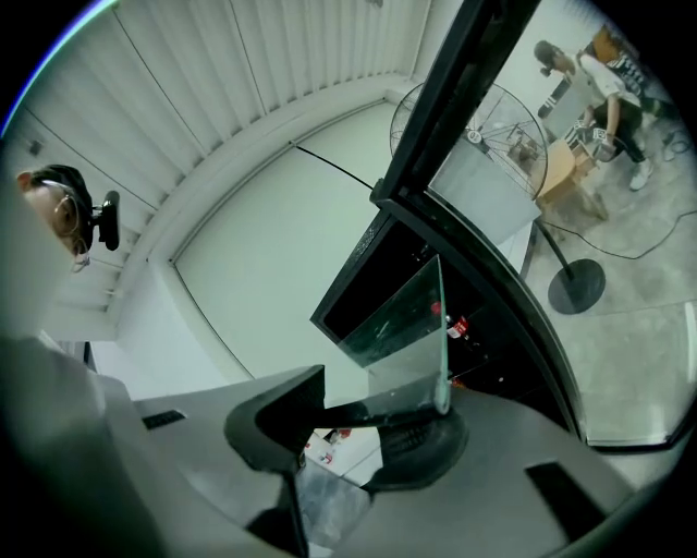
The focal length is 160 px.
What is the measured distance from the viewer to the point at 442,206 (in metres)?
0.164

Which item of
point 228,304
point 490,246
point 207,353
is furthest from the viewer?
point 228,304

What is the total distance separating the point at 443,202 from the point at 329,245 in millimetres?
1055

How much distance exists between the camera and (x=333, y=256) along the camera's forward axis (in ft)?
3.790

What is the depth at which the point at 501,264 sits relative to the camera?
0.481ft

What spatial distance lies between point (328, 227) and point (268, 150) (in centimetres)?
111.9

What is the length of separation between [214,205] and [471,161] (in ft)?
6.238

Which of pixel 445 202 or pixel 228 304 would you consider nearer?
pixel 445 202

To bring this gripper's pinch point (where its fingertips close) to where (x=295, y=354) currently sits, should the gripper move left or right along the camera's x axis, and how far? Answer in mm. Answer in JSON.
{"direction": "left", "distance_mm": 360}

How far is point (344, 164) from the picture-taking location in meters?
1.336

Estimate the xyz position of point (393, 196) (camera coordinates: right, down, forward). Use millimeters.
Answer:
(51, -98, 174)

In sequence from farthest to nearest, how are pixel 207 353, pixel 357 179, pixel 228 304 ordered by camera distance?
pixel 357 179, pixel 228 304, pixel 207 353

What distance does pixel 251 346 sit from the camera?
1.041 meters

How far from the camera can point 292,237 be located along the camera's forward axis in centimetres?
119.4

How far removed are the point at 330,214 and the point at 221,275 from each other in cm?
102.1

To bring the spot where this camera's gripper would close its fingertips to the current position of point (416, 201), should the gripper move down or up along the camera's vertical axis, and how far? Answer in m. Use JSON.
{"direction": "up", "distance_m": 0.146}

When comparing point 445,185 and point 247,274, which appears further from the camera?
point 247,274

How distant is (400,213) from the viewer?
0.175 meters

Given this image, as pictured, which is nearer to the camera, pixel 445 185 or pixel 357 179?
pixel 445 185

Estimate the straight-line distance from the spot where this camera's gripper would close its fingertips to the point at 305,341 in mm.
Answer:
1045

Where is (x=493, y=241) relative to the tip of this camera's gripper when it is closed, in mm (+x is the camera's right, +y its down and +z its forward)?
(171, -99, 42)

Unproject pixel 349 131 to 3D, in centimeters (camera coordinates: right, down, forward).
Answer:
(-0.8, -167.5, 145.2)

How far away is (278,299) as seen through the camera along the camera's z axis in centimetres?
110.4

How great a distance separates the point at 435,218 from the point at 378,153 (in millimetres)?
1700

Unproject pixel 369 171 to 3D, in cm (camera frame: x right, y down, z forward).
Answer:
(17.9, -98.7, 130.7)

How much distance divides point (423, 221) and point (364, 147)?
177.2 centimetres

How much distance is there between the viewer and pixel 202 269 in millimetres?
1161
